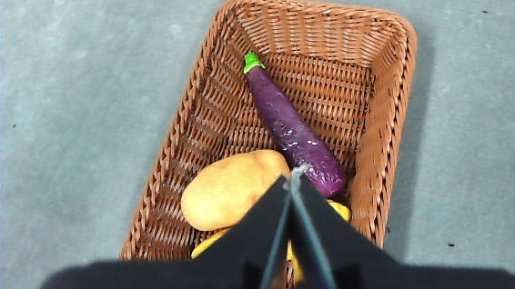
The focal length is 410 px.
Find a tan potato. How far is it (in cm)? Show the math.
Position in the image: (227, 190)
Endpoints: (189, 224), (268, 150)
Apparent size = √((268 − 189)² + (224 − 150)²) = 108 px
True size ≈ 8.5 cm
Distance from the camera = focal length × true size / apparent size = 410 × 8.5 / 108 = 32.3 cm
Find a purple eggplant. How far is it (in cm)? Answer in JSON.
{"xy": [289, 126], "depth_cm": 35.6}
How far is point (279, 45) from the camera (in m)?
0.431
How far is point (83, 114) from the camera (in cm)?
44.5
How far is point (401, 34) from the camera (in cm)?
36.6
